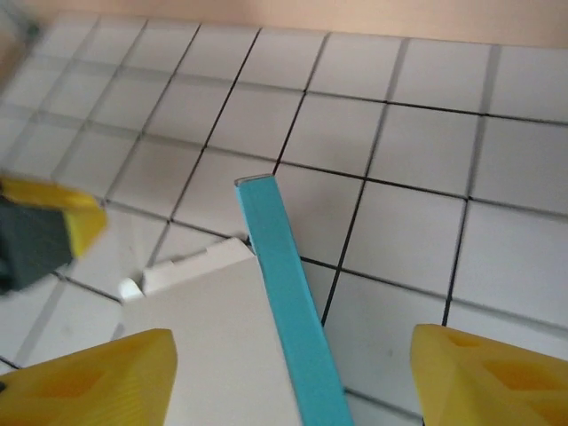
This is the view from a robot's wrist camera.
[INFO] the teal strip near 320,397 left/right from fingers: Right 17mm.
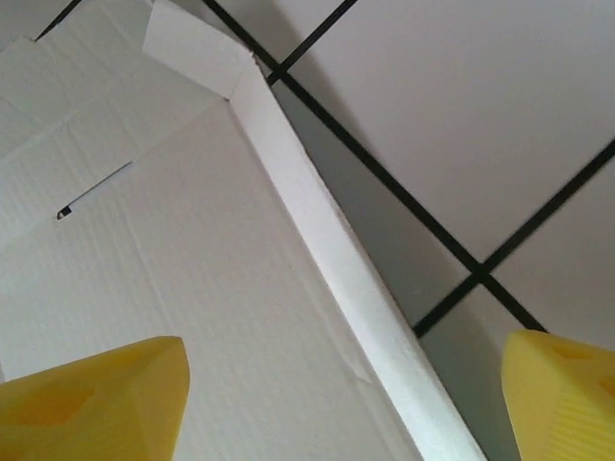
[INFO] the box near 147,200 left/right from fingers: Left 73mm.
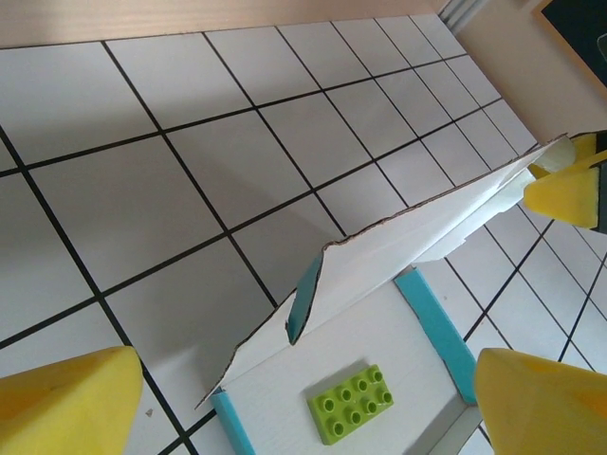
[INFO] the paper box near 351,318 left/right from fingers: Right 39mm.
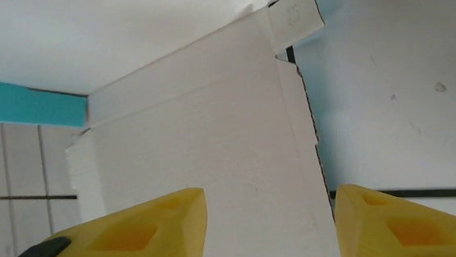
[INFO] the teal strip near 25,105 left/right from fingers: Left 175mm.
